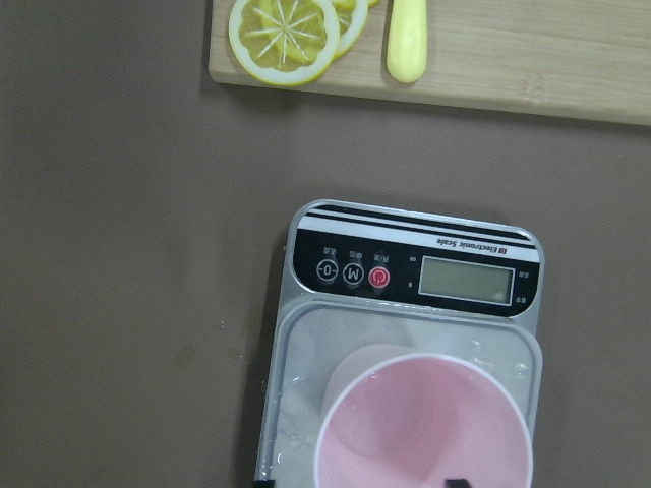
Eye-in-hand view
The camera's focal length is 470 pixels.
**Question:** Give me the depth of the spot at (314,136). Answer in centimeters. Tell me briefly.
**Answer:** Looks like 27.9 centimeters.

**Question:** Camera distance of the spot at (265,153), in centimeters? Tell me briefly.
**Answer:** Roughly 27.6 centimeters.

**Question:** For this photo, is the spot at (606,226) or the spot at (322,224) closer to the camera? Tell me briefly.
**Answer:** That would be the spot at (322,224).

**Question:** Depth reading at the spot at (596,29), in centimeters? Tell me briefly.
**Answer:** I'd estimate 27.8 centimeters.

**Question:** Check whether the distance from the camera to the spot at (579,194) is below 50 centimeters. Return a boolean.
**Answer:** true

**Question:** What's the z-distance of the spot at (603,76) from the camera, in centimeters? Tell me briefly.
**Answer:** It's roughly 27.9 centimeters from the lens.

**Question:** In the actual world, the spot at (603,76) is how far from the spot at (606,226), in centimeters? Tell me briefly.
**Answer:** Straight line: 9.0 centimeters.

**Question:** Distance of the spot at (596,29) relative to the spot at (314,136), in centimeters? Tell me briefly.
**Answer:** The distance is about 17.8 centimeters.

